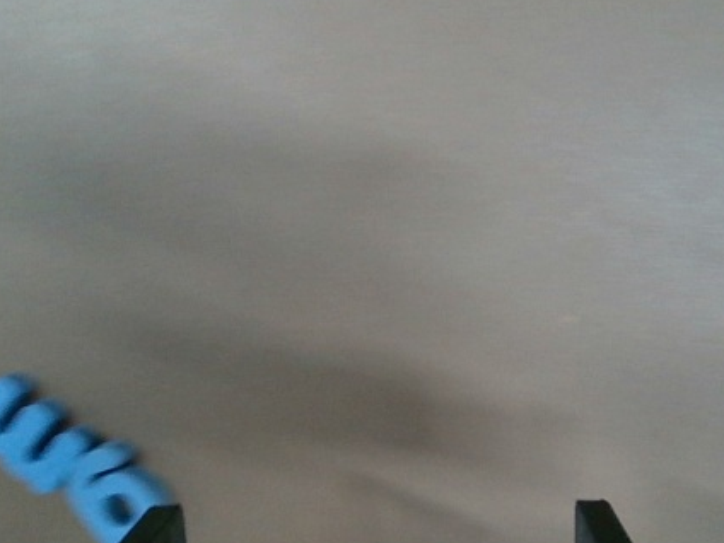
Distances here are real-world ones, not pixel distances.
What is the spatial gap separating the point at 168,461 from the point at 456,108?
0.146 metres

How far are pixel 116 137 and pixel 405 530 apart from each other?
0.154 m

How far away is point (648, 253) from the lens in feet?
0.623

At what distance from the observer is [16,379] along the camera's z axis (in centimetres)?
22.3

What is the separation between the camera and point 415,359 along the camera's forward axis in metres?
0.205

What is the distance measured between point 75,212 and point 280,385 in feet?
0.276

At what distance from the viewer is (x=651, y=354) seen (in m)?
0.193

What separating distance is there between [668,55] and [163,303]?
0.559ft

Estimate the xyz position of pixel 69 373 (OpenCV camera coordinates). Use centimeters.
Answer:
(-9.5, 3.3, 22.4)

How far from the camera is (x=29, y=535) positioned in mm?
234

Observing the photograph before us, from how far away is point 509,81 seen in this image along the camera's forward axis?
190mm

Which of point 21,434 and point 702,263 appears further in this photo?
point 21,434

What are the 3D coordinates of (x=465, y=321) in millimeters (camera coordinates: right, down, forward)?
(32, 15, 201)

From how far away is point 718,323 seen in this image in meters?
0.189

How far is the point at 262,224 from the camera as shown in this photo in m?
0.207

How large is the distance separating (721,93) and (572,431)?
0.110m

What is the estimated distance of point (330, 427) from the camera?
0.696 ft

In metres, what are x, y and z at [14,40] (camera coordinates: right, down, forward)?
(-0.106, -0.071, 0.212)

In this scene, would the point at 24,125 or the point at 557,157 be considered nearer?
the point at 557,157

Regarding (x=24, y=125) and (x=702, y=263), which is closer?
(x=702, y=263)

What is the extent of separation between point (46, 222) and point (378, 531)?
0.474ft
